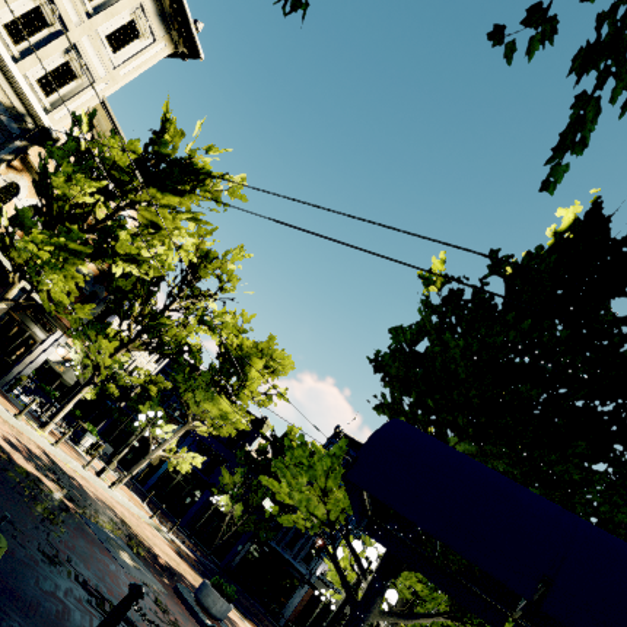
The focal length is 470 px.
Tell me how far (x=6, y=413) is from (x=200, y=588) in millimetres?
7570

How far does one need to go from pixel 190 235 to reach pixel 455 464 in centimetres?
1306

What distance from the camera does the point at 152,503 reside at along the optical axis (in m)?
33.7

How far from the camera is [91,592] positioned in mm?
6191

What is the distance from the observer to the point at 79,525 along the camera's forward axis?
9019 mm

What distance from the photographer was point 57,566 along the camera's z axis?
5.97 metres

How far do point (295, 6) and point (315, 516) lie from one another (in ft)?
21.2

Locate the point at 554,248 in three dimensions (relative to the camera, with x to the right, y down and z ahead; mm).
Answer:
(4602, -1214, 9888)

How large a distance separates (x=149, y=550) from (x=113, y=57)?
16.8 metres

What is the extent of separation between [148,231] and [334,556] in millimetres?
12274

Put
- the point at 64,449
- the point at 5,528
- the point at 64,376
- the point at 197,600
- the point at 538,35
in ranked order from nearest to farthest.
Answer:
the point at 538,35, the point at 5,528, the point at 197,600, the point at 64,449, the point at 64,376

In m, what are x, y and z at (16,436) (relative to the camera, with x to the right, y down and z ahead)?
(-8.26, 3.45, 11.84)

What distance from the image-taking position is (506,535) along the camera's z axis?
455 centimetres

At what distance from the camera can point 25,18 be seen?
1371 cm

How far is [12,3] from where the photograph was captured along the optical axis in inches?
524

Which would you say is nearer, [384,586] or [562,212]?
[384,586]

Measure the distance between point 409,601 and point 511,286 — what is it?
771 cm

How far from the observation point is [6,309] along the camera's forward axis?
16290 millimetres

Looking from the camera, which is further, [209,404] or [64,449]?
[209,404]

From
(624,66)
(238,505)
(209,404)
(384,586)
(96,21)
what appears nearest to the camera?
(624,66)

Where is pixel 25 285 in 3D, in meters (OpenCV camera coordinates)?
(-9.13, -0.88, 13.74)

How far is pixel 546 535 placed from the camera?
14.9 ft

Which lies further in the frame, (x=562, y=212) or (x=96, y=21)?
(x=96, y=21)
